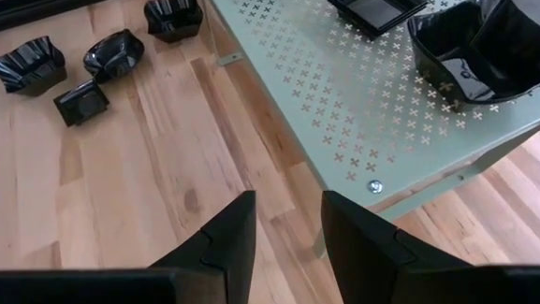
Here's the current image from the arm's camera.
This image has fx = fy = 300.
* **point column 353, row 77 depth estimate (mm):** 249
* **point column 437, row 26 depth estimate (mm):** 236
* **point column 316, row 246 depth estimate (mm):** 323
